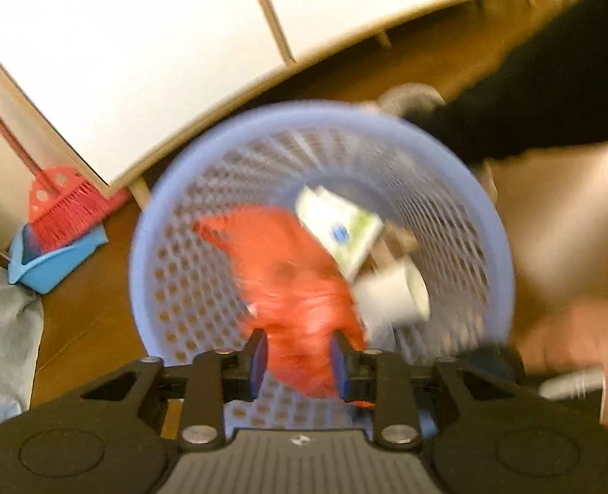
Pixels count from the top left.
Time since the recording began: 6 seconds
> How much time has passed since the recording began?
6 seconds
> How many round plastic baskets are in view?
One
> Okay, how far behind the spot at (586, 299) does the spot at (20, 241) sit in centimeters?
30 centimetres.
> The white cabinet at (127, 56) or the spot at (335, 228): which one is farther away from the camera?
The white cabinet.
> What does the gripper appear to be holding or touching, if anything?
It appears to have a crumpled orange-red plastic bag between its fingers.
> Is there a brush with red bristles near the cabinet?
Yes, a red-bristled brush is near the cabinet.
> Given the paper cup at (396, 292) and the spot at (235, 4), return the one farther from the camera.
The spot at (235, 4).
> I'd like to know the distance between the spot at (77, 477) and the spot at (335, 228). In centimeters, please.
29 centimetres.
